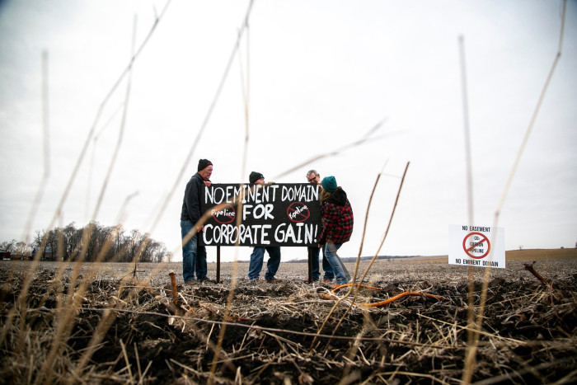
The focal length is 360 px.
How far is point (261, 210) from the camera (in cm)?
554.0
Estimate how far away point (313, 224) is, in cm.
541.7
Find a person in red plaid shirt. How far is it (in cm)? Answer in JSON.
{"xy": [335, 225], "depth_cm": 487.2}
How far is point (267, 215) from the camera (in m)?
5.514
